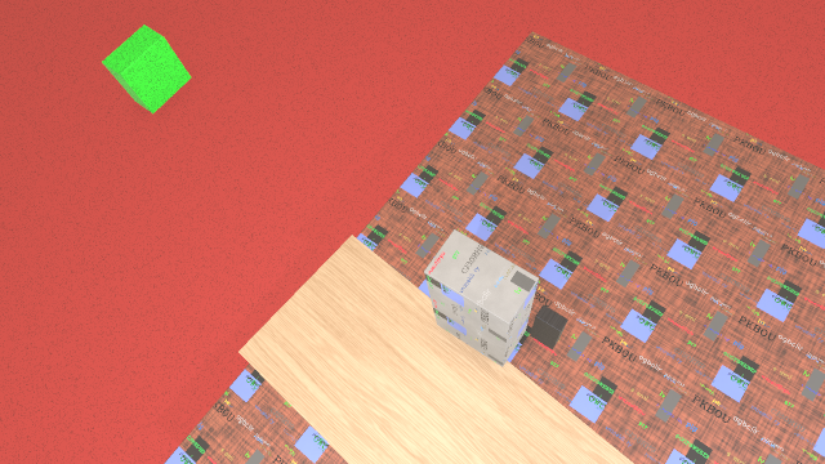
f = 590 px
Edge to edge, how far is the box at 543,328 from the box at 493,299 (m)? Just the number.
0.010
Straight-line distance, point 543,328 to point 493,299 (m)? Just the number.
0.193
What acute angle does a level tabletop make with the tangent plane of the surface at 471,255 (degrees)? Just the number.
0
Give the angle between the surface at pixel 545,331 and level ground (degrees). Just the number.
90
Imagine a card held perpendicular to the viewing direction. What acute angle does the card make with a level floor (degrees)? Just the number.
26
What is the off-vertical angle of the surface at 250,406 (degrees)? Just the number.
90
